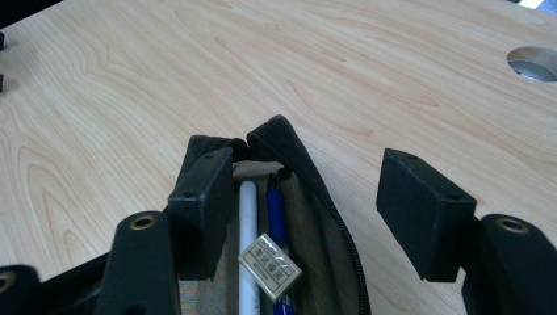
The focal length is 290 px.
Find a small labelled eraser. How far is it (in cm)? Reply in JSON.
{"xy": [269, 260], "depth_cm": 16.8}
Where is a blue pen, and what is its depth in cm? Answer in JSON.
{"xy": [276, 213], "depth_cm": 19.8}
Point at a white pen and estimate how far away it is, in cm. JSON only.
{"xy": [247, 217], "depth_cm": 19.8}
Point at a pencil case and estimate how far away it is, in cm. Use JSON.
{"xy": [289, 141], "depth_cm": 16.5}
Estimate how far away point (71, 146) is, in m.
0.263
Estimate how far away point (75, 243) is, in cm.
21.0
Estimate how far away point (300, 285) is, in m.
0.180
